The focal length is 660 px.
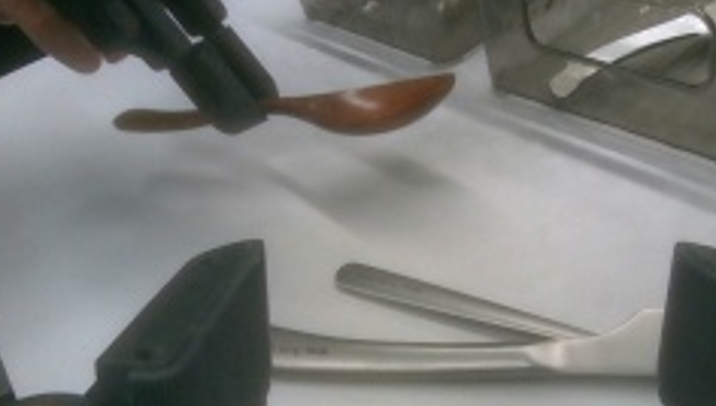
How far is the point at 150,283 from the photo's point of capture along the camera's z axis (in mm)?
286

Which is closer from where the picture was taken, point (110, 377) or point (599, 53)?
point (110, 377)

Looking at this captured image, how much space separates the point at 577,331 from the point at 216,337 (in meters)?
0.156

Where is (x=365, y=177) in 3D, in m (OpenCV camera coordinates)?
(0.004, -0.011, 0.303)

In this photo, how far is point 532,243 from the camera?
24.2 centimetres

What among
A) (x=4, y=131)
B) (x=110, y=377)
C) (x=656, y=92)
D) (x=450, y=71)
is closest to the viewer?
(x=110, y=377)

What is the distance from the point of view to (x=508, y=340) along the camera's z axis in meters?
0.210

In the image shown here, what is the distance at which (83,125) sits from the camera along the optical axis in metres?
0.419

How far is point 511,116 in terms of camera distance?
307 mm

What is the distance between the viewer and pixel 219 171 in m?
0.338

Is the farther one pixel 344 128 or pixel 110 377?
pixel 344 128

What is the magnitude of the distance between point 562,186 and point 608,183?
18mm

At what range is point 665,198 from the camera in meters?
0.241

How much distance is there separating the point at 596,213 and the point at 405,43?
17.4 centimetres

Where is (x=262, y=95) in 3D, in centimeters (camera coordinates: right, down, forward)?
(-4.2, -4.8, 30.0)

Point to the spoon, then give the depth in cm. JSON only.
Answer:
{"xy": [350, 107], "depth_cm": 26.4}

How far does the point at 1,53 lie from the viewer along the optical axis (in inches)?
49.19

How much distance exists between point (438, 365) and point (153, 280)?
140mm
